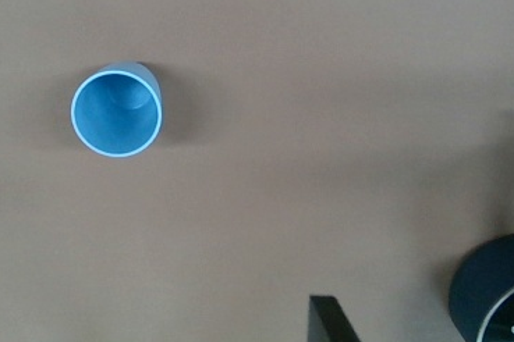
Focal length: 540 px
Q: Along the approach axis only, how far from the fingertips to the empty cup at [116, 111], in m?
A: 0.404 m
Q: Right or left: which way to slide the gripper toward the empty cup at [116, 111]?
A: left
